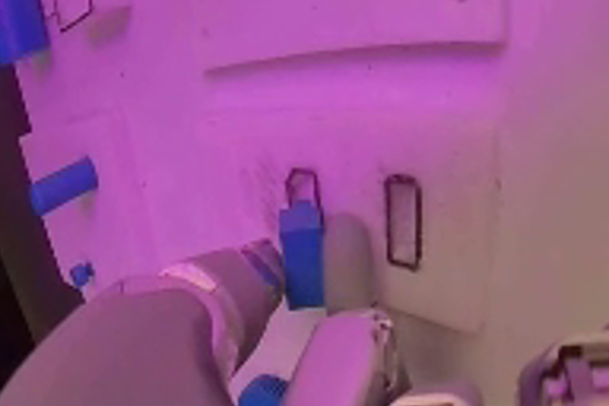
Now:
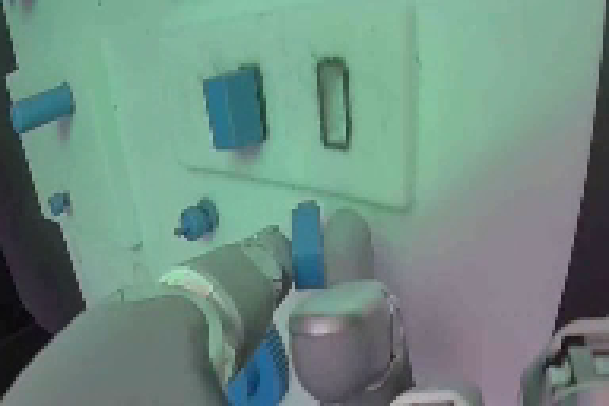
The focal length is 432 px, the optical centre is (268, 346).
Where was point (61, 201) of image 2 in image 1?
[84, 271]
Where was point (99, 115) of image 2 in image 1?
[126, 195]
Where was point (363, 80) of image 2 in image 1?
[437, 201]
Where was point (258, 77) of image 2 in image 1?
[314, 183]
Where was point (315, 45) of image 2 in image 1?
[383, 159]
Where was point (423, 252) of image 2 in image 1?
[490, 371]
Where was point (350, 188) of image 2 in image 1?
[418, 308]
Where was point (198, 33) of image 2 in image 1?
[243, 127]
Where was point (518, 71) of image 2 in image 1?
[605, 205]
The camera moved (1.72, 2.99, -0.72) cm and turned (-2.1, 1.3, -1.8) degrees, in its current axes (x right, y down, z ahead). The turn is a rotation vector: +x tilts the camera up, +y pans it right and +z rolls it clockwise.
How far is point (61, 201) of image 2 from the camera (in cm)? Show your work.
In image 1: (84, 271)
Lens distortion: too large to triangulate
Depth ≈ 28.3 cm
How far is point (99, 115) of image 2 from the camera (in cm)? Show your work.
In image 1: (126, 195)
Lens distortion: too large to triangulate
Depth ≈ 22.0 cm
